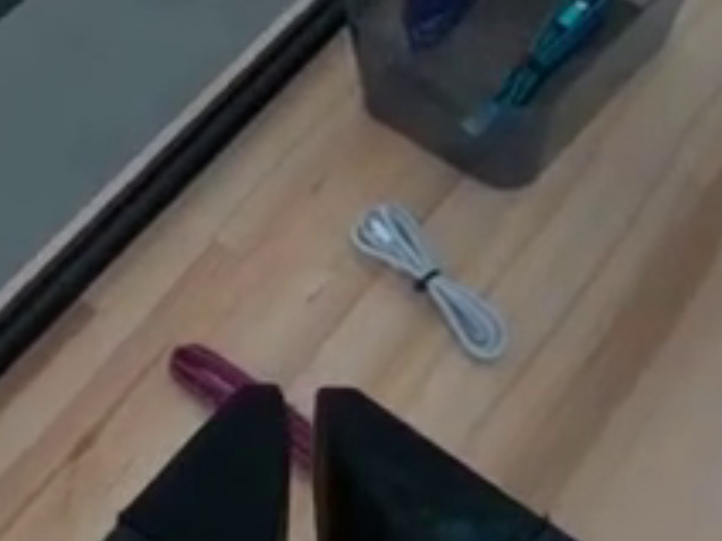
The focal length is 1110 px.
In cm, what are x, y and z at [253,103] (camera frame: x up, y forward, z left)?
(10.6, 69.8, 6.9)

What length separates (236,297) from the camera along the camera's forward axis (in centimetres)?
62.5

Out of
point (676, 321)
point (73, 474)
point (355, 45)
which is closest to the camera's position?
point (73, 474)

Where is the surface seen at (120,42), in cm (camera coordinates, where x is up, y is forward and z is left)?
(40.8, 192.9, 43.0)

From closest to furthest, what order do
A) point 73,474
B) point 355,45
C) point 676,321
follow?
point 73,474 → point 676,321 → point 355,45

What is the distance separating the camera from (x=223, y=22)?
6.428 feet

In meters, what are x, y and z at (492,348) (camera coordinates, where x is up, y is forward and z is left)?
(-0.041, 0.601, -0.067)

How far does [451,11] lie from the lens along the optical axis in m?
0.713

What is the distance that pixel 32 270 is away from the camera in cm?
62.1

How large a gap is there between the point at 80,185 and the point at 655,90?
1.223m

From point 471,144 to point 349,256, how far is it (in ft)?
0.315

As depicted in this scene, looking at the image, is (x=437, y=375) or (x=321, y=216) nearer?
(x=437, y=375)

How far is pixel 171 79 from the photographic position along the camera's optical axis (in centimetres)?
188.0

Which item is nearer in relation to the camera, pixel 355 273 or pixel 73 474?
pixel 73 474

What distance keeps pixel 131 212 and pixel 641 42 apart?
32.1 centimetres

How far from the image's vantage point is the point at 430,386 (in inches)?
23.45

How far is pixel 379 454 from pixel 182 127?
60.5 cm

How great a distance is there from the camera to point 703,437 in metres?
0.580

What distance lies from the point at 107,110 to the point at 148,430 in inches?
53.13

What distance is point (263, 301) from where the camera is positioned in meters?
0.623

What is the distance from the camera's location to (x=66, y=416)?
584mm

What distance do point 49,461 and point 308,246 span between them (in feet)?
0.626
